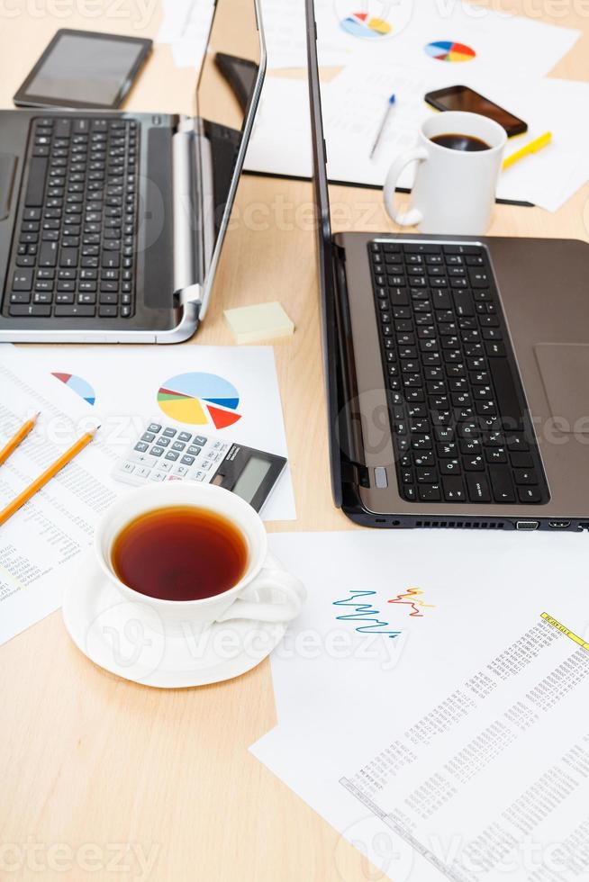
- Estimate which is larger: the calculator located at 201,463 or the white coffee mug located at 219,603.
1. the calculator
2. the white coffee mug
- 2
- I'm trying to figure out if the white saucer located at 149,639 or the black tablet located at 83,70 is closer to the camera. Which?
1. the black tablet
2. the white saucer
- 2
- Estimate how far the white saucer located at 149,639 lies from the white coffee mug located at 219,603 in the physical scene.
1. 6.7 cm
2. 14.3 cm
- 1
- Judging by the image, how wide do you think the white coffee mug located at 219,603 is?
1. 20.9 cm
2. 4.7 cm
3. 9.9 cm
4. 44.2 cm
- 3
